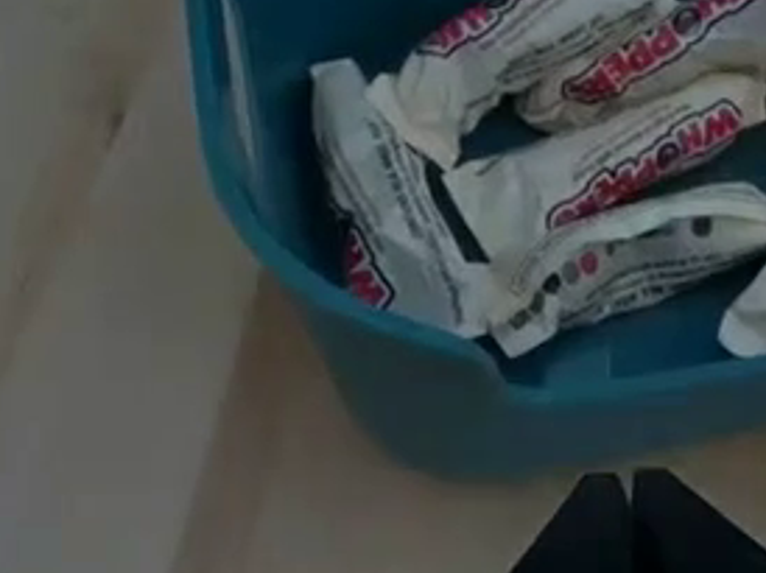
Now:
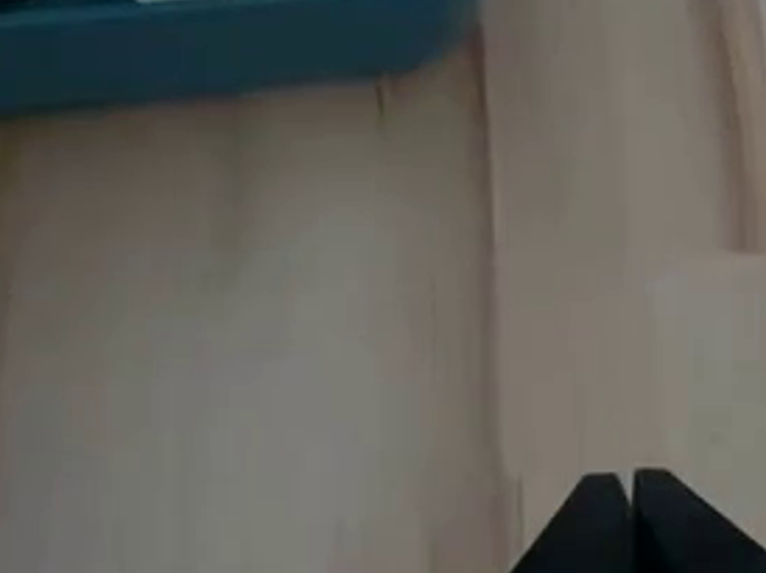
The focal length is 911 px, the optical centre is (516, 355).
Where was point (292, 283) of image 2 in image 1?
hidden
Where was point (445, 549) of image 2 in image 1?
out of view
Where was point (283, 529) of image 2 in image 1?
out of view
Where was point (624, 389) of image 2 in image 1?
out of view
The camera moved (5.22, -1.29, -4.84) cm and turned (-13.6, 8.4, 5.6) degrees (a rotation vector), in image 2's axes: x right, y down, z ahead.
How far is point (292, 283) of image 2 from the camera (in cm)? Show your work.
Match in image 1: hidden, so can't triangulate
Depth ≈ 24.3 cm
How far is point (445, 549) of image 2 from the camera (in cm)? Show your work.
Match in image 1: out of view, so can't triangulate
Depth ≈ 22.8 cm
